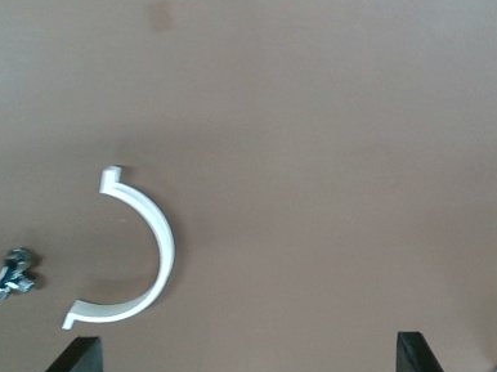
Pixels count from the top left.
Prompt: Side of the white curved clip seen at column 166, row 247 with respect to the end effector: left or right?
Response: For the white curved clip seen at column 166, row 247, it's left.

Prompt: Approach-axis distance from fingertips to the white curved clip seen at column 166, row 247, please. (in inches)
Response: About 15.1 inches along the axis.

